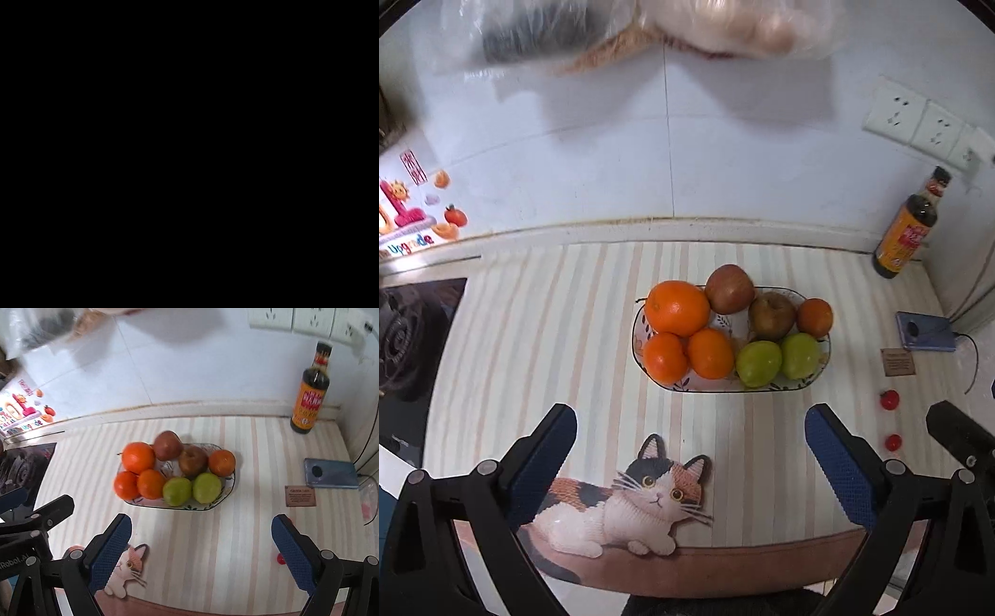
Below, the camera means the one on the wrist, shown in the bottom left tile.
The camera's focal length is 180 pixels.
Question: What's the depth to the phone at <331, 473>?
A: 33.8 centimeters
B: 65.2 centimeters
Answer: A

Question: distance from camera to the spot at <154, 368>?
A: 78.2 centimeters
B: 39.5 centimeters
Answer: B

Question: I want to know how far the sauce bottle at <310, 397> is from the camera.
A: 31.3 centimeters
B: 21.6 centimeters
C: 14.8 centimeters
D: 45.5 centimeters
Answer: A

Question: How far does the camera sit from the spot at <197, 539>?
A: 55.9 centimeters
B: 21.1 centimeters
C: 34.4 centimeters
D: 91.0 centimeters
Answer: C

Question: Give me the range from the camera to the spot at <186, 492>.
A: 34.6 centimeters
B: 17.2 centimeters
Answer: A

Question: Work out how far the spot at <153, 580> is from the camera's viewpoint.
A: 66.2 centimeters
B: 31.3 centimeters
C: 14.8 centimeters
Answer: B

